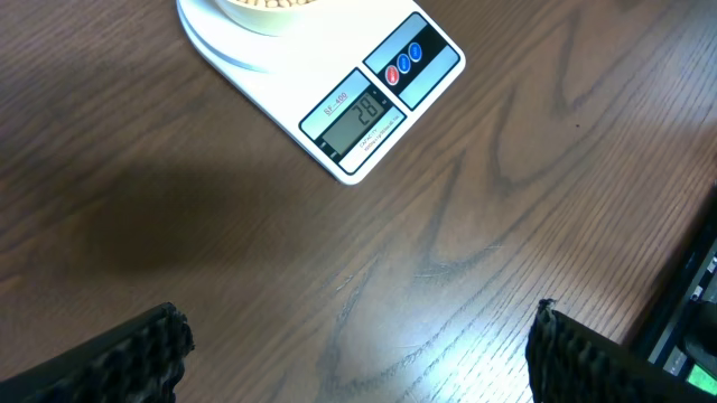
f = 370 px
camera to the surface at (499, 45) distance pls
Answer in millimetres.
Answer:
327 mm
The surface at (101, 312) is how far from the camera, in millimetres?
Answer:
248 mm
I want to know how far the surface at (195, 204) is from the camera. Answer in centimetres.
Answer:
26.9 cm
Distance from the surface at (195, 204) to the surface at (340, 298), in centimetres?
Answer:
12.8 cm
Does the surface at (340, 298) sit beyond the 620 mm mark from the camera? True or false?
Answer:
False
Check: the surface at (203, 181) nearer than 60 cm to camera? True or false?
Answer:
True
